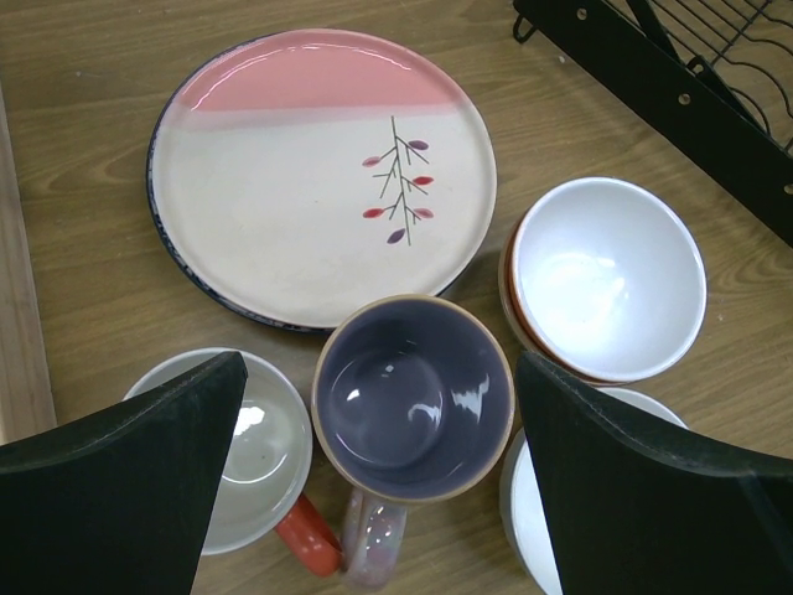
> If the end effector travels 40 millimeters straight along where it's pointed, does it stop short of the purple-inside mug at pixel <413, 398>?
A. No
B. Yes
B.
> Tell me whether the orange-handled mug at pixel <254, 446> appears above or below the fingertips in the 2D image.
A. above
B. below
B.
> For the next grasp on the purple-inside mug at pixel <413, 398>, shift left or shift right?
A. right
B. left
A.
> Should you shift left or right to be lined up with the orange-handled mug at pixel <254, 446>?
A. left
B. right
A.
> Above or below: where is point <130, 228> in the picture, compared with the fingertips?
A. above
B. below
A.
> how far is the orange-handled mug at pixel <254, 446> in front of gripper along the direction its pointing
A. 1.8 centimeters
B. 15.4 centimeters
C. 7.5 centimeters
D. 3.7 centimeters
D.
